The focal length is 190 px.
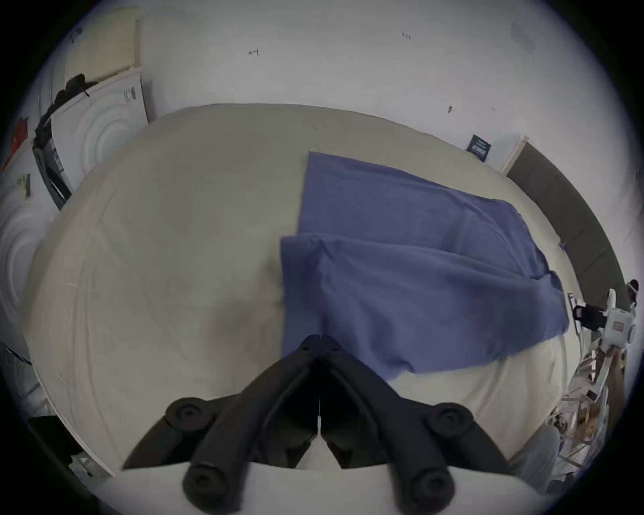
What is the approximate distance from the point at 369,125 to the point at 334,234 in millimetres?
578

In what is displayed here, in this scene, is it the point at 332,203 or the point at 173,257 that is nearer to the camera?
the point at 173,257

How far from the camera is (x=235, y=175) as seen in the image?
26.1 centimetres

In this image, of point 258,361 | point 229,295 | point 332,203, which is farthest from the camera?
point 332,203

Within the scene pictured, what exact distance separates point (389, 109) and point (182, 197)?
950 millimetres

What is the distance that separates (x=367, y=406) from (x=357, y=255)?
15.1cm

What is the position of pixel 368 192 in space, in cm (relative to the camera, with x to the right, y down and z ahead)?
(7.0, -10.0, 27.2)

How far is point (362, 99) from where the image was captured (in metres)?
0.673

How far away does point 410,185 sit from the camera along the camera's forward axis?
30.3cm

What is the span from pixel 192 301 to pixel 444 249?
0.313m

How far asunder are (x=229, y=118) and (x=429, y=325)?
733 millimetres

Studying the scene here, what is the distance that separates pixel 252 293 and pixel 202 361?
0.078 meters

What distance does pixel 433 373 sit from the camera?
0.147 m

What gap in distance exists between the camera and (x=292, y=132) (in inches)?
15.65

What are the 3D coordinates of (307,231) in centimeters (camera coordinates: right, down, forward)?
(-1.7, -3.1, 21.4)

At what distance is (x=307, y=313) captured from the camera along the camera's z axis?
0.532 ft

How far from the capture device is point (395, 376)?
0.480 ft

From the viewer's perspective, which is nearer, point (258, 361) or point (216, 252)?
point (258, 361)

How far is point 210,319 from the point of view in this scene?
0.146 m

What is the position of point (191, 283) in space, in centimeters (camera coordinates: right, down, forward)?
(-13.0, 2.5, 16.0)

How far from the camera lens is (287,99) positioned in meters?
0.678

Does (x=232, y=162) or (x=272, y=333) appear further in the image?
(x=232, y=162)

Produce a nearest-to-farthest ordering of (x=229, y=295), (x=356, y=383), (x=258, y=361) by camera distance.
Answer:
(x=356, y=383), (x=258, y=361), (x=229, y=295)
